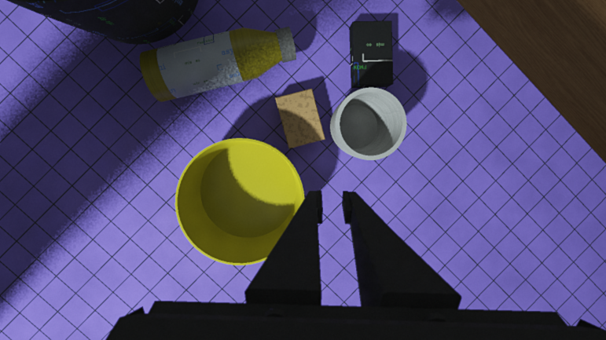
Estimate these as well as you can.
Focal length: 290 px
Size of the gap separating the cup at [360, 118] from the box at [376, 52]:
0.012m
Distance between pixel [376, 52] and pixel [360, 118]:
0.066m
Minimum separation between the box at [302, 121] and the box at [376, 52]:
0.042m
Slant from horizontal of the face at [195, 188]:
84°
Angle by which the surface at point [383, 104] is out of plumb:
3°
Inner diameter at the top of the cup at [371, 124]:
0.053m
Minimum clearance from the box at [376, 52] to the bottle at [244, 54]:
0.056m
